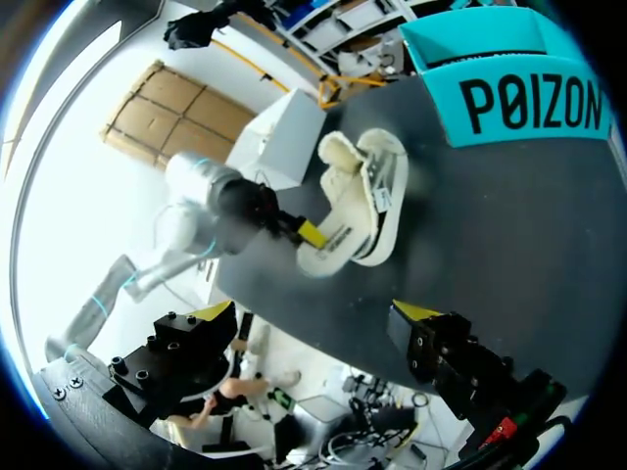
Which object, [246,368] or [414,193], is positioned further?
[246,368]

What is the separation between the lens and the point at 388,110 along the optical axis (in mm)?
417

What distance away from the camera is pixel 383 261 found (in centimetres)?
30.9

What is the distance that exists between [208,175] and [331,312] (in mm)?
323

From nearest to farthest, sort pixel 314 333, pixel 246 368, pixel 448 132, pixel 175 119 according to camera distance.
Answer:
pixel 448 132 → pixel 314 333 → pixel 175 119 → pixel 246 368

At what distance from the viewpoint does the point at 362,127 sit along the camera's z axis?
0.461m

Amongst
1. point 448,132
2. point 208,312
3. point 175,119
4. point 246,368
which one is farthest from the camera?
point 246,368

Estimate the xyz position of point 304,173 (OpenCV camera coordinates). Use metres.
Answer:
(-0.026, -0.164, 0.565)

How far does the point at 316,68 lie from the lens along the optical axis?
5.964ft

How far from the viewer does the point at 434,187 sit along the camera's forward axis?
0.285 m

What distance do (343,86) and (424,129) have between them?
228.8cm

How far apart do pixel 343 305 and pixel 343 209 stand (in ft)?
0.527

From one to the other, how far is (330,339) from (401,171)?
30.7 centimetres

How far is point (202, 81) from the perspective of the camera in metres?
1.233

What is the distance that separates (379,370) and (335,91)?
253.1cm

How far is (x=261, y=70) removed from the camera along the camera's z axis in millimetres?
1195

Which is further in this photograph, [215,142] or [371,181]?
[215,142]

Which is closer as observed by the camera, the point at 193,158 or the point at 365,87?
the point at 193,158

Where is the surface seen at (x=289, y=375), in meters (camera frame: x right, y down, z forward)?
(-0.165, 0.986, 1.178)

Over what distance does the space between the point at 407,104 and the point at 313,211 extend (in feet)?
1.134

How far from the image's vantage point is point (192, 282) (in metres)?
1.401

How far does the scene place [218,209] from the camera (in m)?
0.318

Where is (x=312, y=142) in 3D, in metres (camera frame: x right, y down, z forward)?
(-0.005, -0.268, 0.579)
